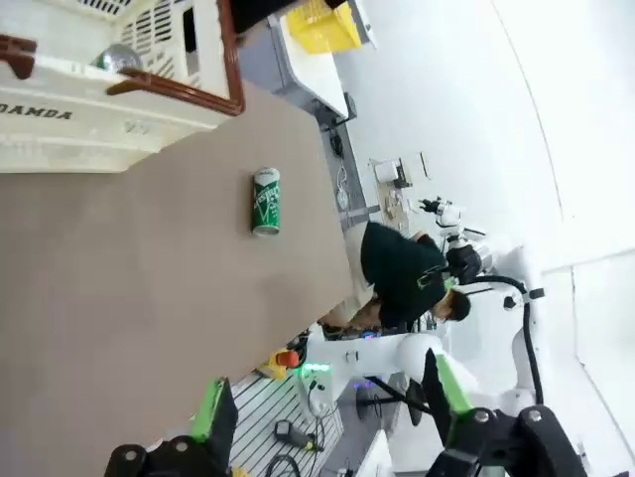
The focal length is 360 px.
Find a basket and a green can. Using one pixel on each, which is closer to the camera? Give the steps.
Basket: pixel (320, 29), depth ≈ 109.1 cm
Green can: pixel (265, 219), depth ≈ 66.0 cm
Compare the depths: 66.0 < 109.1
Closer to the camera: green can
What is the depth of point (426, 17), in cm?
350.8
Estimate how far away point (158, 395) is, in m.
0.400
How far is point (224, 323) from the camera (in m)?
0.554
